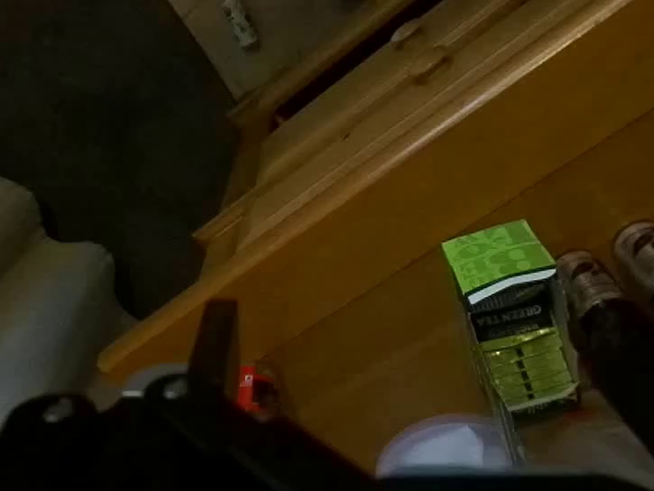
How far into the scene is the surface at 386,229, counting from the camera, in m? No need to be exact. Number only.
0.56
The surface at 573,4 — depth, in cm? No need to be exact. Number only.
52
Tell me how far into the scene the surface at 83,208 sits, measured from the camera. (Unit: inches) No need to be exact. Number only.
58
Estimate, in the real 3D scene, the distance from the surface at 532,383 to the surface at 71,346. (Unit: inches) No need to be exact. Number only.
39
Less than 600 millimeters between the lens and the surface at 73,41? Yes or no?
no
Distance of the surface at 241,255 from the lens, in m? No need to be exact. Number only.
0.60
